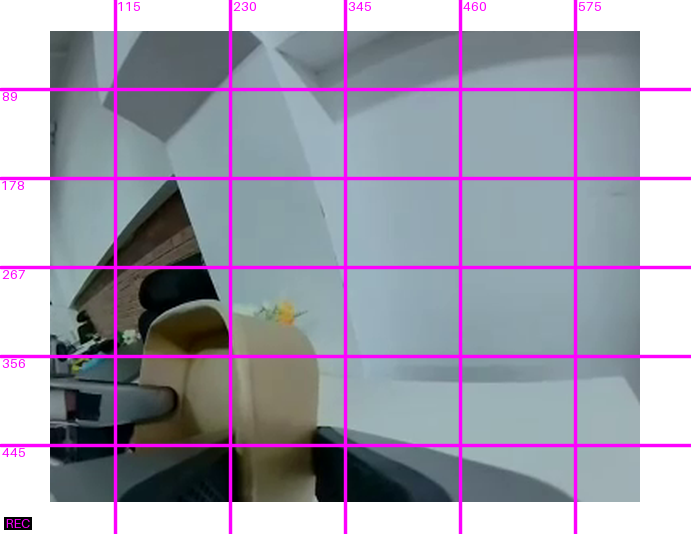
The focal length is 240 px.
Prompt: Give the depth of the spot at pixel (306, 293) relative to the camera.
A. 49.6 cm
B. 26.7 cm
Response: A

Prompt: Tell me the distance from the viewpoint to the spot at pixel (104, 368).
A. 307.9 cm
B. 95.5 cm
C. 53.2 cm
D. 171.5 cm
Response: B

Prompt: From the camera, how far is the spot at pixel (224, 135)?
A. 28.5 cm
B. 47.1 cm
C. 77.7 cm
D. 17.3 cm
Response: B

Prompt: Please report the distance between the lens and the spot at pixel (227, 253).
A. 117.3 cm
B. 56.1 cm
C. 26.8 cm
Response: B

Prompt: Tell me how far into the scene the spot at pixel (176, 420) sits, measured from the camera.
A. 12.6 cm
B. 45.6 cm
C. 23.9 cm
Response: A

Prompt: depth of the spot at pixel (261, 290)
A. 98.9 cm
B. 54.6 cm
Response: B

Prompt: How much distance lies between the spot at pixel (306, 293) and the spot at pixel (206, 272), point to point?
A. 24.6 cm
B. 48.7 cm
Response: B

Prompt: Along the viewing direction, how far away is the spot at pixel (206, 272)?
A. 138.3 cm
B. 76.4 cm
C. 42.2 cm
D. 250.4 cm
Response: B

